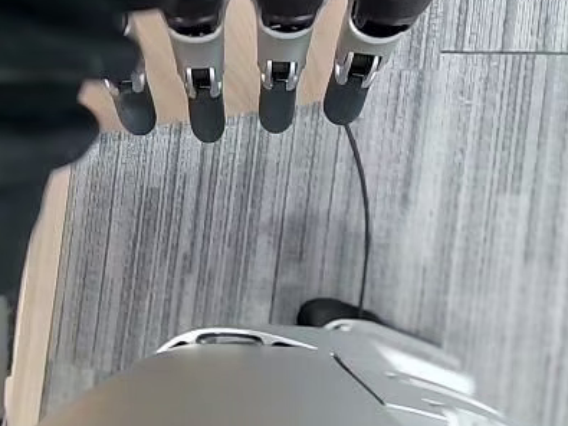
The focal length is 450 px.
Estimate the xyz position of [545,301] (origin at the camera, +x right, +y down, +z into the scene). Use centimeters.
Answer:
(29.1, 10.2, 58.8)

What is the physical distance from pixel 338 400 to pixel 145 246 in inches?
22.70

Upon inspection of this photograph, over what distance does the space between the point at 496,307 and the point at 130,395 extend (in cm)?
58.6

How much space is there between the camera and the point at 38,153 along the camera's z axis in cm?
5.7

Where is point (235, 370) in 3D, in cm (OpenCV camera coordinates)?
(-1.0, 3.2, 9.2)

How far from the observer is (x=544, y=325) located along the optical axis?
586 millimetres

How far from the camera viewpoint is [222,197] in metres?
0.63

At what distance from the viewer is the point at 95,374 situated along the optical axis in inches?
24.21

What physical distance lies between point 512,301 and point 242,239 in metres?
0.32

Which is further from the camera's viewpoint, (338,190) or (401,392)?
(338,190)

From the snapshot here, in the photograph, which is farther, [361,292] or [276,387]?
[361,292]

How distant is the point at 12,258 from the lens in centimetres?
6.4

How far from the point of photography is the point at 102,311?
2.047 ft

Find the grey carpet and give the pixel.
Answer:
(529,150)

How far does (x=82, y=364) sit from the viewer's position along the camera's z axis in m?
0.62

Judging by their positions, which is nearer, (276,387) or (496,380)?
(276,387)

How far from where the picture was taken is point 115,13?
5.9 cm

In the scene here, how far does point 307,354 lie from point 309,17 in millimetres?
78
